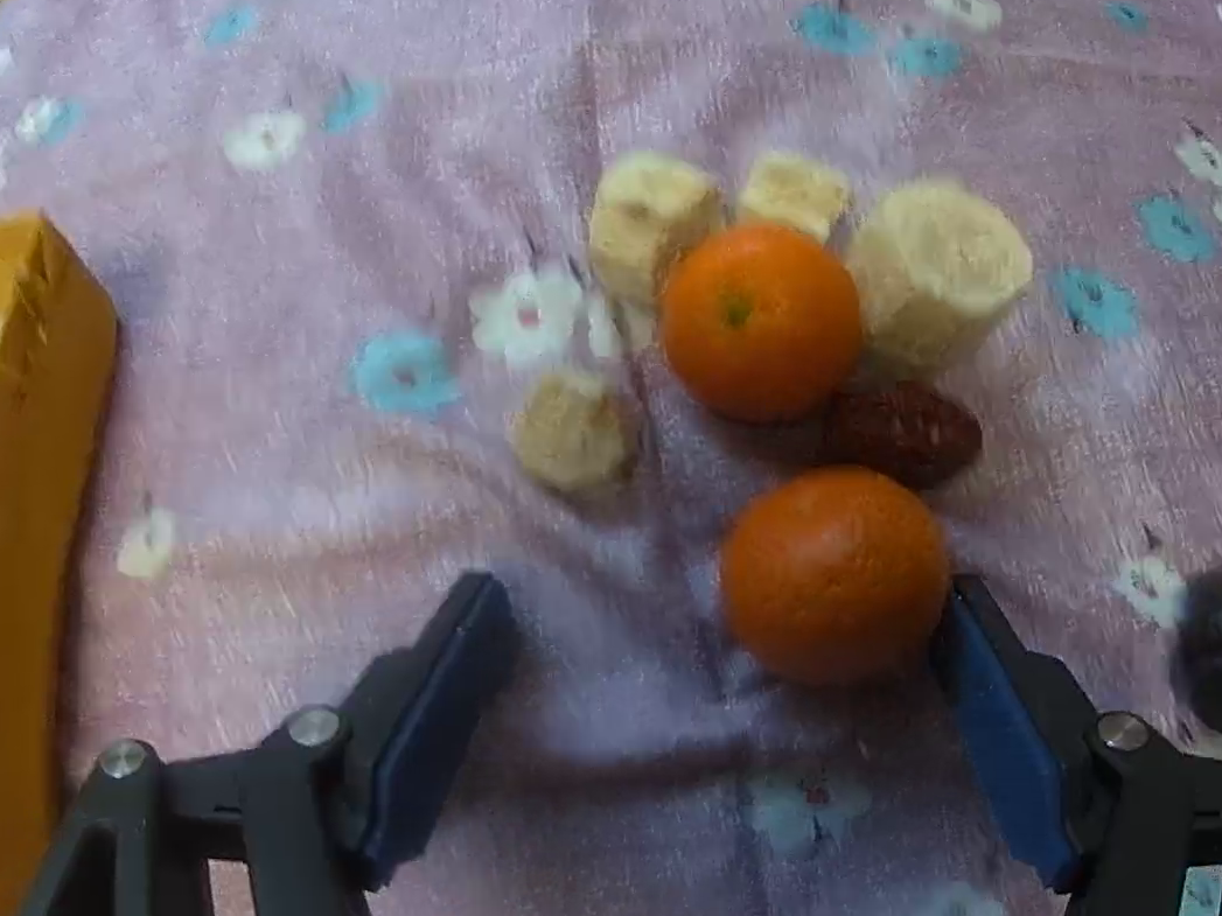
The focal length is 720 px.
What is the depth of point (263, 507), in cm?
12.2
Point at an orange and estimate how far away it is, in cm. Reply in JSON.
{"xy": [835, 567], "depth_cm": 9.6}
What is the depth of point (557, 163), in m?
0.16
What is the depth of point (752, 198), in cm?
13.4
